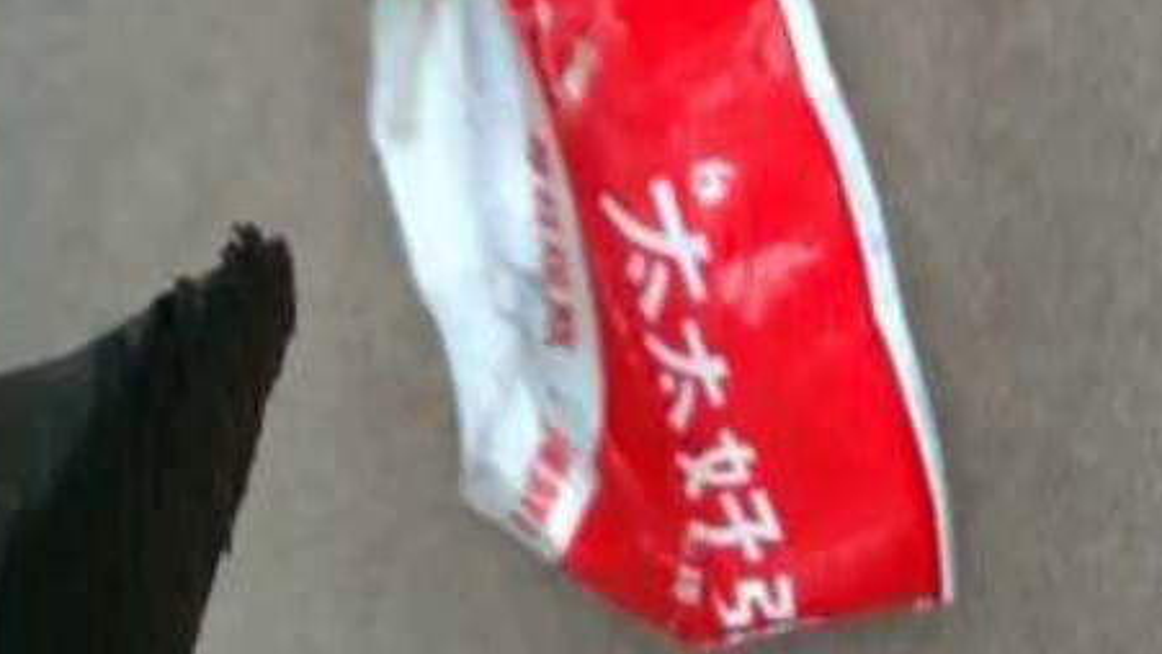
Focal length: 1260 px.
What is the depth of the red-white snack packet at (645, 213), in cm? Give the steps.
True span ≈ 10.4 cm
Endpoints: (416, 272), (863, 158)
Apparent span = √((863 − 416)² + (272 − 158)²) = 461 px
Distance from the camera = focal length × true span / apparent span = 1260 × 10.4 / 461 = 28.4 cm
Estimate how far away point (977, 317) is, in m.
0.30
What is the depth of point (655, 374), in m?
0.26
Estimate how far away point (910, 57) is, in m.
0.31
